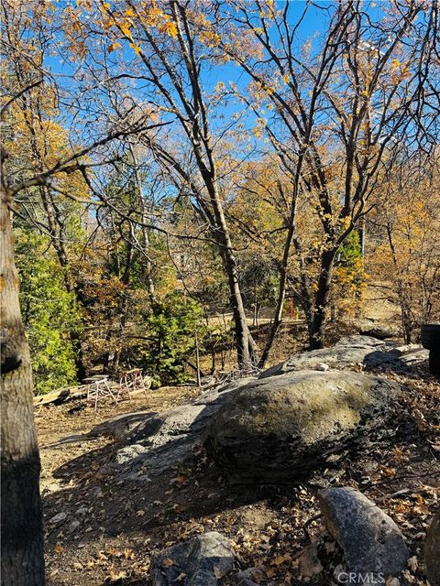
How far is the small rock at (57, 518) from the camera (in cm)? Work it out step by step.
Edges: (49, 521), (67, 515)
Physical size ≈ 20.4 cm
Size in pixels = √((67 − 49)² + (521 − 515)²) = 19 px
Focal length ≈ 400 px
Distance from the camera = focal length × physical size ÷ size in pixels = 400 × 20.4 ÷ 19 = 429.5 cm
